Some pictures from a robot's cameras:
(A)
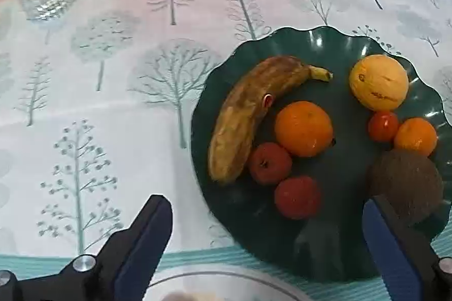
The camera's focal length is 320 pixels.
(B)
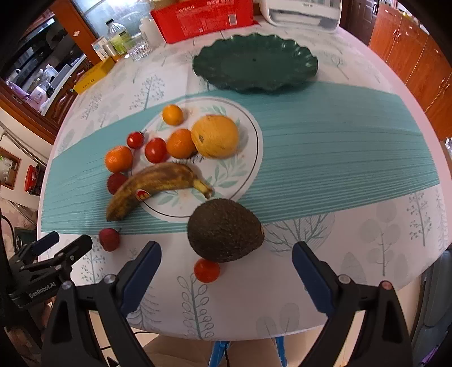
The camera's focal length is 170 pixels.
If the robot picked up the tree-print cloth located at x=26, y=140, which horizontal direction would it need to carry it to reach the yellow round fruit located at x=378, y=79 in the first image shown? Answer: Right
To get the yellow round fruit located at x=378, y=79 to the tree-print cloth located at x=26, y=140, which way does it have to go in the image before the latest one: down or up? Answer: Down
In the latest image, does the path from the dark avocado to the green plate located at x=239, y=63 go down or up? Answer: Up
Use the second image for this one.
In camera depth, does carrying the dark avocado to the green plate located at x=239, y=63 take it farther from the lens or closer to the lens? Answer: Farther
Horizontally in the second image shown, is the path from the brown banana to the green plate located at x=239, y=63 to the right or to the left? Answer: Right
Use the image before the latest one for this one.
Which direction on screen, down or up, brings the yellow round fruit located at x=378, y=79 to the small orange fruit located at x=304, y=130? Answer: Down
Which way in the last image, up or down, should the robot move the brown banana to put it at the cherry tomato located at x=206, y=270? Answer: Down
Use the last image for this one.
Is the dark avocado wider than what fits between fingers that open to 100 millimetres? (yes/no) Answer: No
